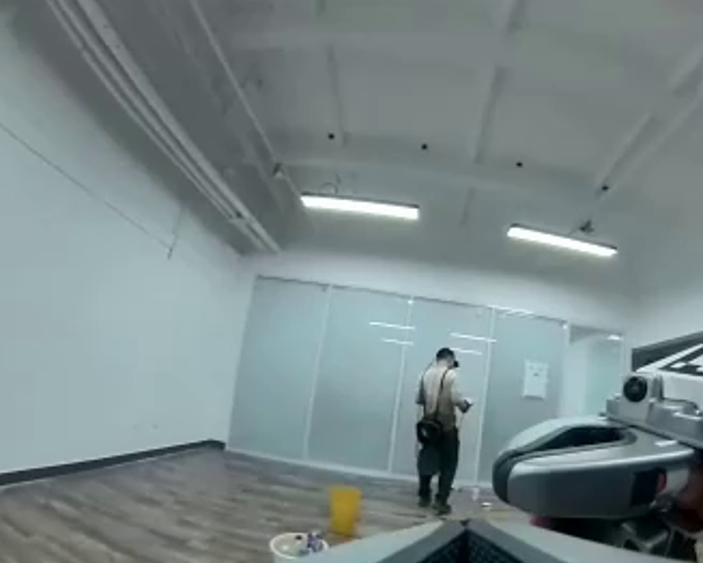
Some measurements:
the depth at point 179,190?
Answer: Around 3.68 m.
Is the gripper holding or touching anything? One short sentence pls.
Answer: The gripper doesn't appear to be holding anything in view.
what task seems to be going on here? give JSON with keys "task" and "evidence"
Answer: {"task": "unclear", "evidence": "no manipulation is visible; a person stands across the room facing away from the camera"}
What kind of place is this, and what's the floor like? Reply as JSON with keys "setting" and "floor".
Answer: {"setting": "large, mostly empty indoor room with white walls and frosted glass panels", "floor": "wood-look planks"}
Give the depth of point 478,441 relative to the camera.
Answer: Around 3.59 m.
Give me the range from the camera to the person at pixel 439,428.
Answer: Around 2.82 m.
